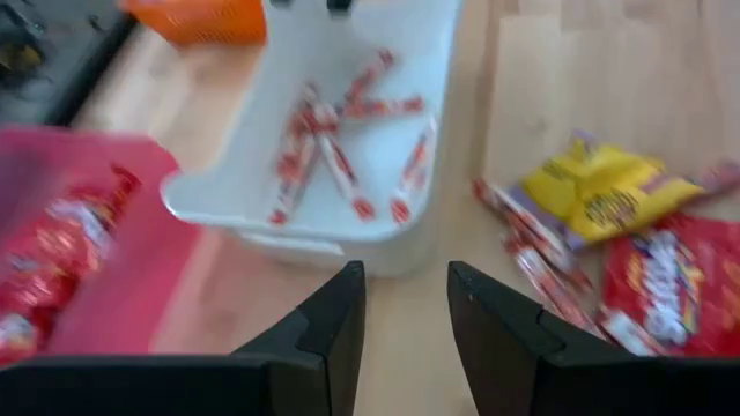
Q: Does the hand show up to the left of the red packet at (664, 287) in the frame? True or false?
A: True
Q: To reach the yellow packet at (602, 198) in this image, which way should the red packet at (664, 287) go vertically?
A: Up
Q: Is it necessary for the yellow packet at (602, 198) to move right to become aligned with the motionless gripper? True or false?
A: False
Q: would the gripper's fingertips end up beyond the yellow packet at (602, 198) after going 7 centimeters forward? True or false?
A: False
